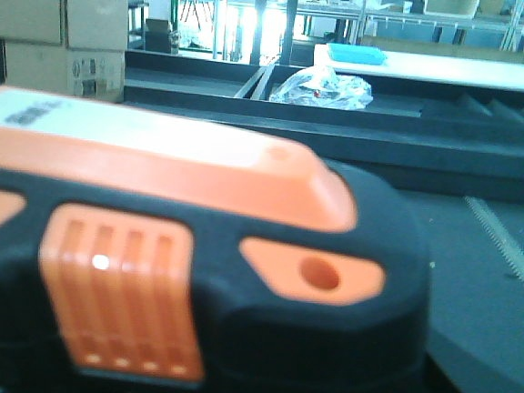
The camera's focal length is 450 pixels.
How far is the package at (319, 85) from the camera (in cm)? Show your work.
Physical span ≈ 27.9 cm
Opposite edges: (284, 81), (370, 91)
Apparent span = √((370 − 284)² + (91 − 81)²) = 87 px
Distance = focal length × physical span / apparent span = 450 × 27.9 / 87 = 144.3 cm
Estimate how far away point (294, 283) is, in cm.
6.0
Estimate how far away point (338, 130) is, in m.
0.952
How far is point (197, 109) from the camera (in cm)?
102.1
